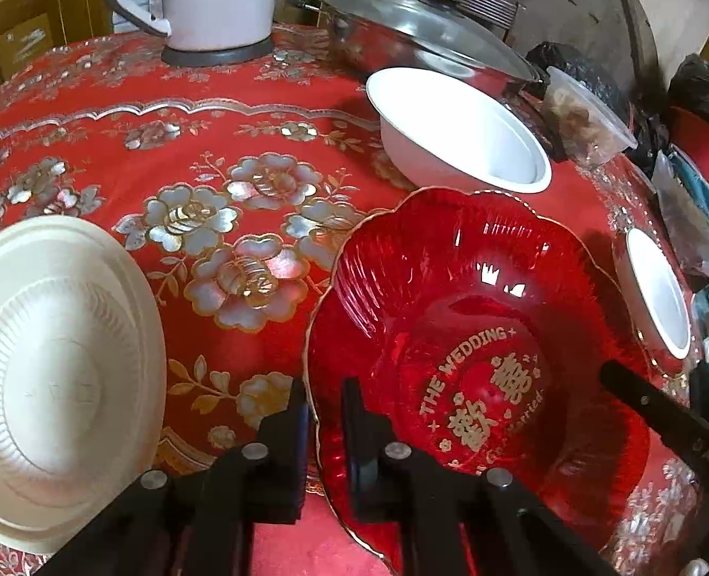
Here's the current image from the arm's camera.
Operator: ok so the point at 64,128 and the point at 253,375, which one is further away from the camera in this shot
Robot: The point at 64,128 is further.
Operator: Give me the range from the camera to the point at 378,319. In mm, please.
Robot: Around 146 millimetres.
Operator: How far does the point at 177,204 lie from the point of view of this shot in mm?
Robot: It's 170 millimetres away.
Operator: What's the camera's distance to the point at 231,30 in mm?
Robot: That's 244 millimetres.
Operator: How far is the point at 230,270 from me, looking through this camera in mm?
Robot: Close to 159 millimetres.
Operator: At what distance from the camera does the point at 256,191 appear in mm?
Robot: 187 millimetres, roughly.
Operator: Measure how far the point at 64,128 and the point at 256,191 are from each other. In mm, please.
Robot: Estimated: 217 millimetres.
